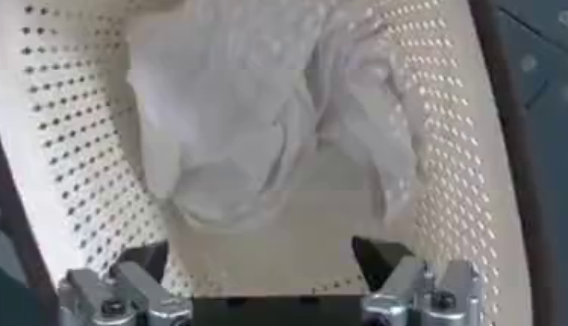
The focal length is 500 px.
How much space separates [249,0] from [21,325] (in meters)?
0.311

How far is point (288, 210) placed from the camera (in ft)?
1.074

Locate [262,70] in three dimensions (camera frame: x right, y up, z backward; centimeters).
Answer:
(-1.3, 5.4, -29.0)

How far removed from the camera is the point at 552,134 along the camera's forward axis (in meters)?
0.345

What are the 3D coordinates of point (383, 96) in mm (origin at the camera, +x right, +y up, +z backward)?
(58, 40, -301)

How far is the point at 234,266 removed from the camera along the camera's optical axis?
0.331m

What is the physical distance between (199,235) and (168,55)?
0.393 feet

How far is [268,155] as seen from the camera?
0.991 feet

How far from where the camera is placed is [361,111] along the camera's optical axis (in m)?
0.304

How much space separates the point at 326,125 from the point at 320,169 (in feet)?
0.095

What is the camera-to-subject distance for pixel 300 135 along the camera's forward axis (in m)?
0.307

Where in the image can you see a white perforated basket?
(47, 125)

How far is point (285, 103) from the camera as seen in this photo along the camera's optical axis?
29.8 centimetres

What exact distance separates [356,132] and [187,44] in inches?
4.50

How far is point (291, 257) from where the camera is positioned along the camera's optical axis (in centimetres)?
33.3
